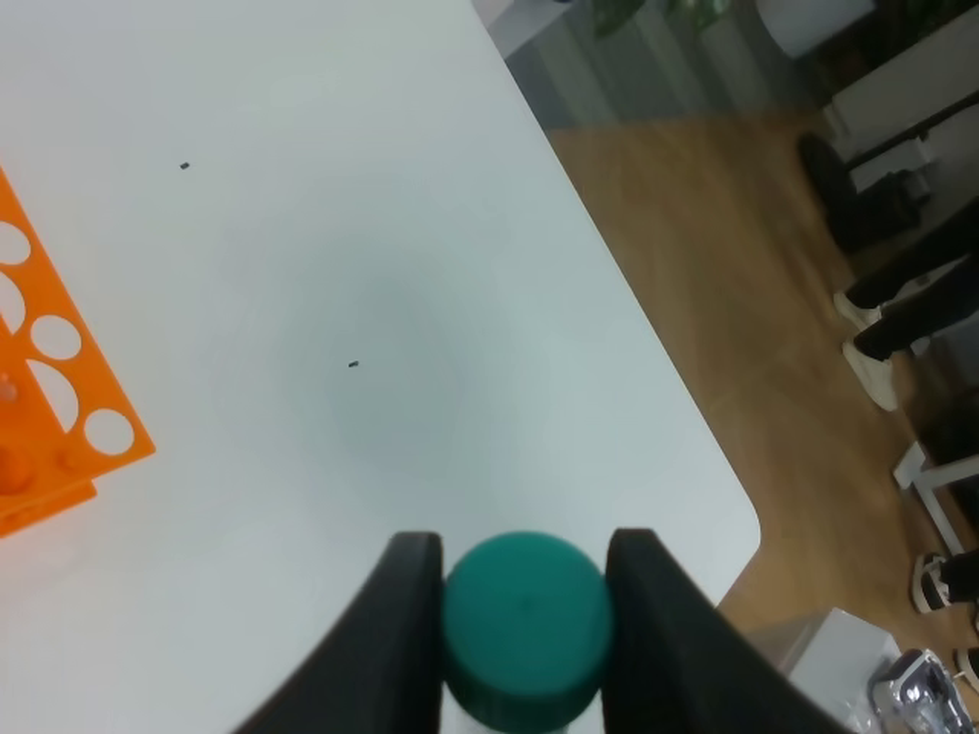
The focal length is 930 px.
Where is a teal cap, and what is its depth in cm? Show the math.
Pixel: (528, 620)
Endpoints: (444, 633), (612, 633)
Apparent size = 612 − 444 = 168 px
Physical size ≈ 1.9 cm
Depth = focal length × physical size ÷ apparent size = 930 × 1.9 ÷ 168 = 10.5 cm
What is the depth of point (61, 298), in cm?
32.1
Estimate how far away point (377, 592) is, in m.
0.096
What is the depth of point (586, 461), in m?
0.583
